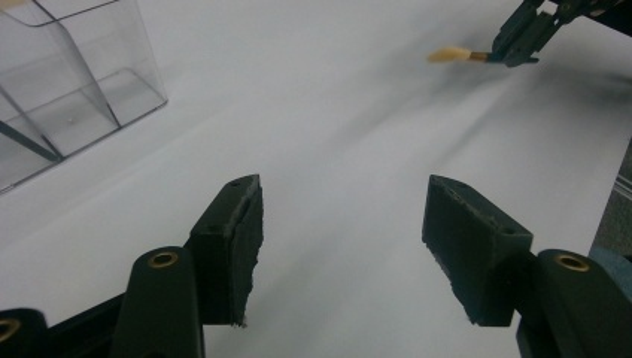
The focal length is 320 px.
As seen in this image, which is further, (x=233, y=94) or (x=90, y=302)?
(x=233, y=94)

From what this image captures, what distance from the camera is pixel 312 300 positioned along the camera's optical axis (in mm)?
192

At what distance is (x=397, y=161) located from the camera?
25.7cm

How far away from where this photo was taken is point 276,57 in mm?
305

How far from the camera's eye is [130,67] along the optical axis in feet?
0.696

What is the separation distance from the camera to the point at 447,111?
11.66 inches

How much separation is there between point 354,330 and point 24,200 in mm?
218

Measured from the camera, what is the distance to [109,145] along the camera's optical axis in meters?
0.230

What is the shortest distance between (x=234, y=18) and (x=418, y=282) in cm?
30.0

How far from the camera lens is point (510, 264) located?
0.070m

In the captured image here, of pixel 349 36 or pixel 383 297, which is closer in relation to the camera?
pixel 383 297

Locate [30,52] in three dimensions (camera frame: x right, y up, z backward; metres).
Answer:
(-0.146, 0.064, -0.164)

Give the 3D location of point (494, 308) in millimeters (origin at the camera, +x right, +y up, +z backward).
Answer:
(40, -29, -73)

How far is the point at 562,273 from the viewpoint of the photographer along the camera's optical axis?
0.061 metres

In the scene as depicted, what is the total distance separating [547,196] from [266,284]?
23.1cm

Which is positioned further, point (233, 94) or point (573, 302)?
point (233, 94)
